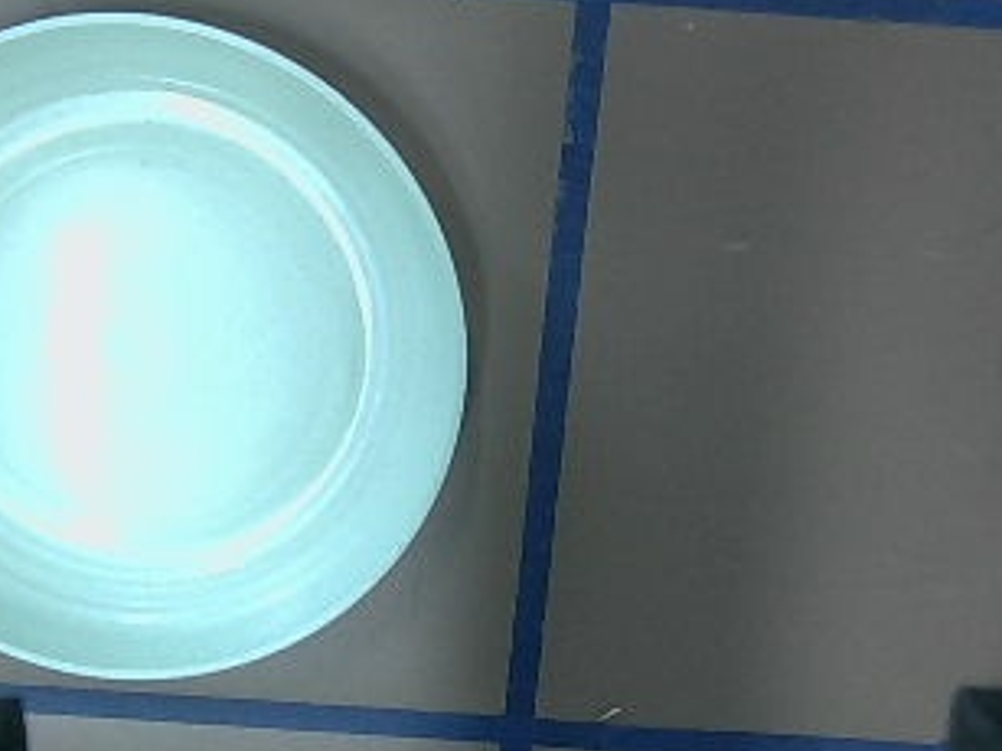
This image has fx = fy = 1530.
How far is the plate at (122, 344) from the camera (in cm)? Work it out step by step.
True size ≈ 19.8 cm
Edges: (127, 14), (127, 680)
Size in the image = 680 - 14 = 666 px
Depth = focal length × true size / size in the image = 1530 × 19.8 / 666 = 45.5 cm
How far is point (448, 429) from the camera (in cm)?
44.9
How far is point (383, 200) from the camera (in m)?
0.438
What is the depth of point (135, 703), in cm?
49.6
